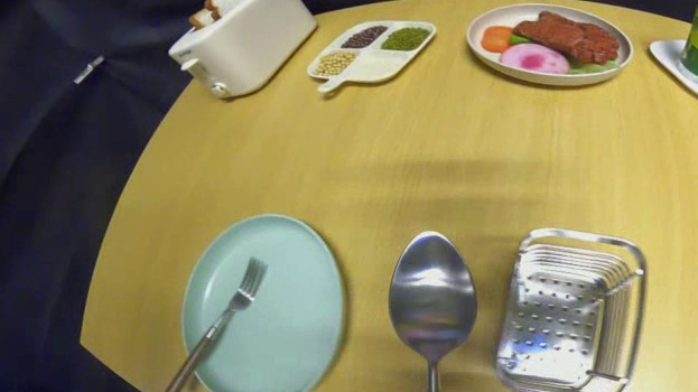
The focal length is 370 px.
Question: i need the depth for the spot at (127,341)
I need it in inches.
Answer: 17.4

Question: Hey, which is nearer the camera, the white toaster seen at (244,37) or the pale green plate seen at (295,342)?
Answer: pale green plate

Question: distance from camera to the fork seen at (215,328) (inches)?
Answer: 13.8

